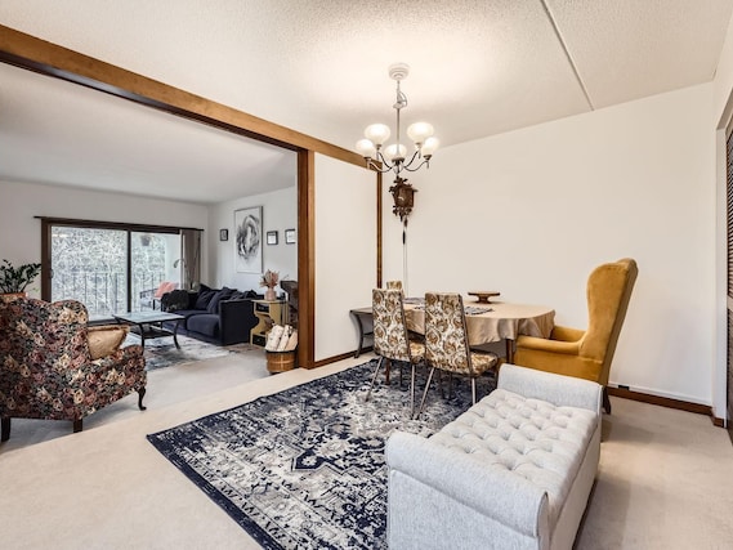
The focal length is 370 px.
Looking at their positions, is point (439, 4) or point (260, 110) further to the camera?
point (260, 110)

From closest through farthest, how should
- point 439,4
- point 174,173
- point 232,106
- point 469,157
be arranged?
point 439,4 → point 232,106 → point 469,157 → point 174,173

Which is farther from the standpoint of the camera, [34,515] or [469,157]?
[469,157]

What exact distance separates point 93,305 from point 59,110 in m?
4.82

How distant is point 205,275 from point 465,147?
6.36m

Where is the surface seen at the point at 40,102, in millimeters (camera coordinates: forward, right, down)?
(3150, -2846, -1505)

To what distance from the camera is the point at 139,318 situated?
485 centimetres

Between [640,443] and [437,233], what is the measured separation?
2853mm

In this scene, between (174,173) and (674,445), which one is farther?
(174,173)

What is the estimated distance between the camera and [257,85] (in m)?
2.97

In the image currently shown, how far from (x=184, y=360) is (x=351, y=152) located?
3.37 meters

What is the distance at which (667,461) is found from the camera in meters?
2.25

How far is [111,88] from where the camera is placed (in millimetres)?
2620

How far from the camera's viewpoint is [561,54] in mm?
2582

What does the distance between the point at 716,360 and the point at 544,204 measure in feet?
6.16

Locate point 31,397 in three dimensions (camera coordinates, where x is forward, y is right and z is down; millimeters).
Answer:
(2446, -2272, 830)

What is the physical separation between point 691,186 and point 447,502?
3344 mm

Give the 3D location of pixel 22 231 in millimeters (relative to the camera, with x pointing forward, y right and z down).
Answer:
(5976, -5702, -724)

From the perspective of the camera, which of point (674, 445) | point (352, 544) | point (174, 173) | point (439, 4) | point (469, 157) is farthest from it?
point (174, 173)

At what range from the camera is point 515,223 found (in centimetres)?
399

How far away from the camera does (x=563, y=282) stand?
12.2 ft

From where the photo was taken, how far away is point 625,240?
3356 millimetres

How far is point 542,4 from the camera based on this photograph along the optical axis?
208cm
